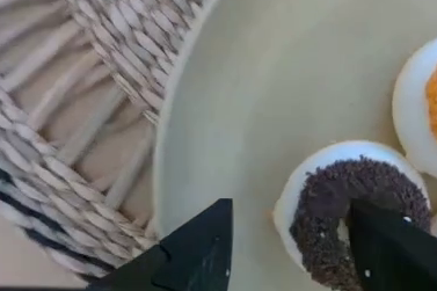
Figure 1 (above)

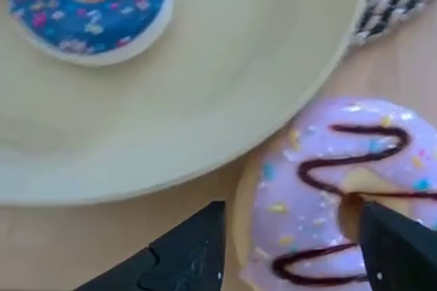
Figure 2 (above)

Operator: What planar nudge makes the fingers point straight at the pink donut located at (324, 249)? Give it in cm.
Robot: 1.4 centimetres to the right, then 1.3 centimetres down
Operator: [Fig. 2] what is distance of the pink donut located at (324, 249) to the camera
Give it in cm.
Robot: around 11.7 centimetres
